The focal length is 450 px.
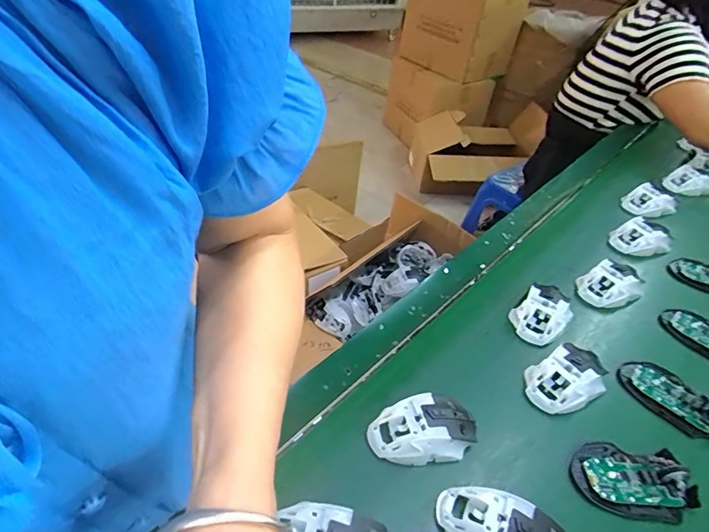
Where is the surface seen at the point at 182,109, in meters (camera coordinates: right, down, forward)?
(-0.069, -0.062, 0.172)

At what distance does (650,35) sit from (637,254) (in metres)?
0.584

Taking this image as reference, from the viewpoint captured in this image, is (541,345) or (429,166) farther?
(429,166)

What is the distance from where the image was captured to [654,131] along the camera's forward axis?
3.769 feet

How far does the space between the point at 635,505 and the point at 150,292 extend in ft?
1.673

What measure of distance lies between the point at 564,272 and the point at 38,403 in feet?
2.380

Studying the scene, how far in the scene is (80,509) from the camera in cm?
21.5

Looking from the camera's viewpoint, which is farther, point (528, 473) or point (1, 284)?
point (528, 473)

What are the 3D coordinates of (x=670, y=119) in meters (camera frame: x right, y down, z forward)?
(0.675, -0.317, 1.033)

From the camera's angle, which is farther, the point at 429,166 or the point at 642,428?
the point at 429,166

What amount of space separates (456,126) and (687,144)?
3.775 feet

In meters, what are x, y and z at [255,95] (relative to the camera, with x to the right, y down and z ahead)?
(-0.042, -0.073, 0.187)

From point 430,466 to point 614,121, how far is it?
1.062 m

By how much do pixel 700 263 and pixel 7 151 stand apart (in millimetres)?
913

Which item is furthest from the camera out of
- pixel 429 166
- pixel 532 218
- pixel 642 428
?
pixel 429 166

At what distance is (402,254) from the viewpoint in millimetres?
1121

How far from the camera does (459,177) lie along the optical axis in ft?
6.456

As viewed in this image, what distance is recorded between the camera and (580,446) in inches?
20.11

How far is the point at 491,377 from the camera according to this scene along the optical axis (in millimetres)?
579

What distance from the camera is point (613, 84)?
3.739 feet

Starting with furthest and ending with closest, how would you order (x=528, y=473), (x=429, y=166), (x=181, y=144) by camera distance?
(x=429, y=166)
(x=528, y=473)
(x=181, y=144)

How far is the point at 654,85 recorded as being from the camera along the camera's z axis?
3.466ft

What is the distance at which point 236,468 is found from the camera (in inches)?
7.58
